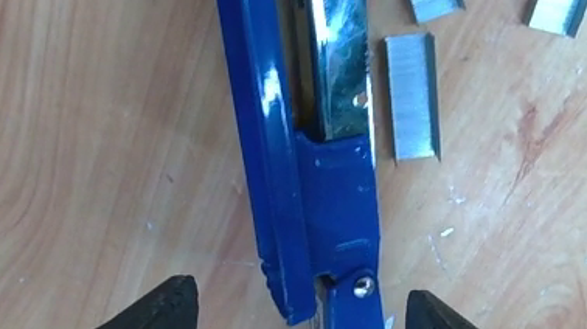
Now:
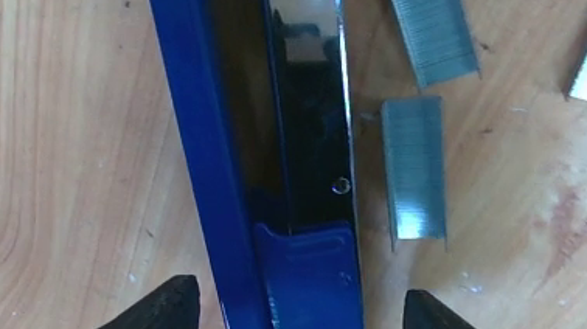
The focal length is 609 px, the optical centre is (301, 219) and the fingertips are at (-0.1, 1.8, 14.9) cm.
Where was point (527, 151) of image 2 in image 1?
[497, 74]
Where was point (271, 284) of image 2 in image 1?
[307, 187]
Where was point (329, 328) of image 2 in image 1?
[353, 229]
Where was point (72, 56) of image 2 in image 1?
[106, 12]
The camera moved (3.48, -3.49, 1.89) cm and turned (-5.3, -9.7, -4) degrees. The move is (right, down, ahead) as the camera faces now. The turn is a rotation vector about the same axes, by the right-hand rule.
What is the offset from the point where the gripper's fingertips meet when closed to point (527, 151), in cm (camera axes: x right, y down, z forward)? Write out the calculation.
Match in image 1: (497, 74)
Lens distortion: small
Without the rotation = (497, 74) rotated by (5.3, 9.7, 4) degrees = (639, 19)
Disparity in y = 19 − 151 = -132 px
Pixels from centre = 19 − 219 = -200 px
Depth = (focal length × move down − pixels from centre × move ahead) / disparity = (609 × (-3.49) − (-200) × 1.89) / (-132) = (-2125.41 − (-378)) / (-132) = -1747.41 / (-132) = 13.2 cm
Right of the camera = (x − centre x) × depth / focal length = (527 − 301) × 13.2 / 609 = 4.9 cm
Down from the camera = (y − centre y) × depth / focal length = (151 − 219) × 13.2 / 609 = -1.5 cm
Offset = (right, down, depth) − fingertips = (4.9, -1.5, 13.2) − (-0.1, 1.8, 14.9) = (5.0, -3.3, -1.7) cm
Between the fingers? no
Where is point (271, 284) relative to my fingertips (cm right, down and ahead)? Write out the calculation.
Match in image 1: (307, 187)
Lens distortion: small
Without the rotation = (307, 187) rotated by (5.3, 9.7, 4) degrees = (416, 133)
Disparity in y = 133 − 284 = -151 px
Pixels from centre = 133 − 219 = -86 px
Depth = (focal length × move down − pixels from centre × move ahead) / disparity = (609 × (-3.49) − (-86) × 1.89) / (-151) = (-2125.41 − (-162.54)) / (-151) = -1962.87 / (-151) = 13.0 cm
Right of the camera = (x − centre x) × depth / focal length = (271 − 301) × 13.0 / 609 = -0.6 cm
Down from the camera = (y − centre y) × depth / focal length = (284 − 219) × 13.0 / 609 = 1.4 cm
Offset = (right, down, depth) − fingertips = (-0.6, 1.4, 13.0) − (-0.1, 1.8, 14.9) = (-0.5, -0.4, -1.9) cm
Between the fingers? maybe
